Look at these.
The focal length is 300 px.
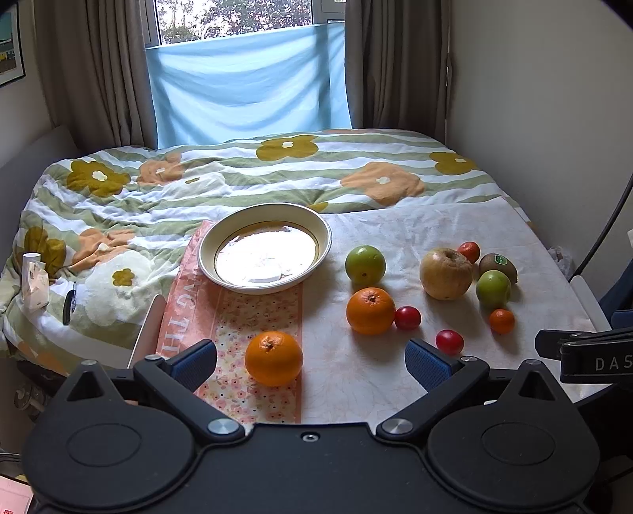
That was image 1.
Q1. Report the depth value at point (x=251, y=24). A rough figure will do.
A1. 113 cm

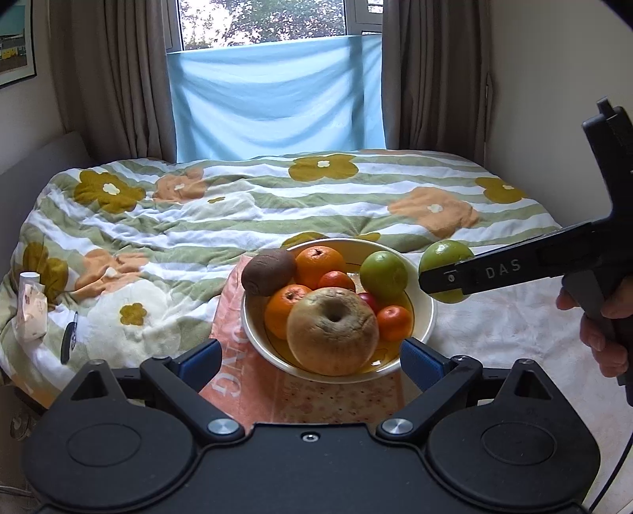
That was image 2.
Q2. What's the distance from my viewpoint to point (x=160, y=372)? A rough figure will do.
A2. 9 cm

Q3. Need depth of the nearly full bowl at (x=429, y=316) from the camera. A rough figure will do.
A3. 27 cm

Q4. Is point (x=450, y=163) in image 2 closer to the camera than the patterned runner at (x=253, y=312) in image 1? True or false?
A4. false

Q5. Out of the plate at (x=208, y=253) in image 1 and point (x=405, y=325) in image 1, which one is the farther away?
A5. the plate at (x=208, y=253) in image 1

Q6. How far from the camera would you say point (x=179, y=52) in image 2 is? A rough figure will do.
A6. 106 cm

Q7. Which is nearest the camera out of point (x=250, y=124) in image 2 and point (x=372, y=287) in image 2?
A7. point (x=372, y=287) in image 2

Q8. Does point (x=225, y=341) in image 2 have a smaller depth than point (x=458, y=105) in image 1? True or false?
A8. true

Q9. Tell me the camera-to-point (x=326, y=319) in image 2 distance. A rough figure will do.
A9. 22 cm

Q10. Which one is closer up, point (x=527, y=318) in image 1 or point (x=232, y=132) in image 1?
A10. point (x=527, y=318) in image 1

